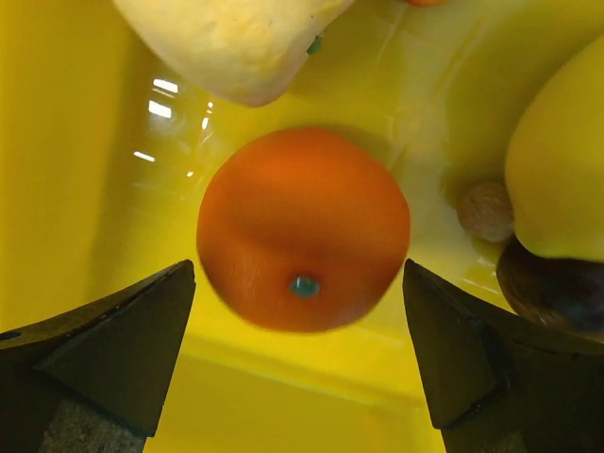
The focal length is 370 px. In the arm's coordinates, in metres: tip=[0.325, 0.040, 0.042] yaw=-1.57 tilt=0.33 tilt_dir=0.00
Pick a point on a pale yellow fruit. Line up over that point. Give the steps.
Pale yellow fruit: pixel (231, 38)
Going straight down, the gripper lands at: (295, 270)
Error right in the image ≈ -0.010 m
Error up in the image ≈ 0.086 m
Image right, in the arm's axes = (cos(yaw), sin(yaw)) = (cos(-1.57), sin(-1.57)) = (0.001, -1.000)
Image up, in the arm's axes = (-sin(yaw), cos(yaw)) = (1.000, 0.001)
Move = error right × image right + error up × image up = -0.010 × (0.001, -1.000) + 0.086 × (1.000, 0.001) = (0.086, 0.010) m
New position = tip + move = (0.325, 0.040) + (0.086, 0.010) = (0.411, 0.050) m
Distance to move = √(0.086² + 0.010²) = 0.087 m
Lined up already (within 0.02 m)? 0.087 ≥ 0.02, so no
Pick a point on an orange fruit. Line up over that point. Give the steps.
Orange fruit: pixel (303, 229)
Going straight down, the gripper lands at: (295, 270)
Error right in the image ≈ 0.004 m
Error up in the image ≈ 0.035 m
Image right, in the arm's axes = (cos(yaw), sin(yaw)) = (cos(-1.57), sin(-1.57)) = (0.001, -1.000)
Image up, in the arm's axes = (-sin(yaw), cos(yaw)) = (1.000, 0.001)
Move = error right × image right + error up × image up = 0.004 × (0.001, -1.000) + 0.035 × (1.000, 0.001) = (0.035, -0.004) m
New position = tip + move = (0.325, 0.040) + (0.035, -0.004) = (0.360, 0.036) m
Distance to move = √(0.035² + (-0.004)²) = 0.035 m
Lined up already (within 0.02 m)? 0.035 ≥ 0.02, so no
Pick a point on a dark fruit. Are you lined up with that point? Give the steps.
Dark fruit: pixel (552, 288)
Going straight down, the gripper lands at: (295, 270)
Error right in the image ≈ 0.102 m
Error up in the image ≈ -0.004 m
Image right, in the arm's axes = (cos(yaw), sin(yaw)) = (cos(-1.57), sin(-1.57)) = (0.001, -1.000)
Image up, in the arm's axes = (-sin(yaw), cos(yaw)) = (1.000, 0.001)
Move = error right × image right + error up × image up = 0.102 × (0.001, -1.000) + (-0.004) × (1.000, 0.001) = (-0.004, -0.102) m
New position = tip + move = (0.325, 0.040) + (-0.004, -0.102) = (0.321, -0.062) m
Distance to move = √((-0.004)² + (-0.102)²) = 0.102 m
Lined up (within 0.02 m)? 0.102 ≥ 0.02, so no
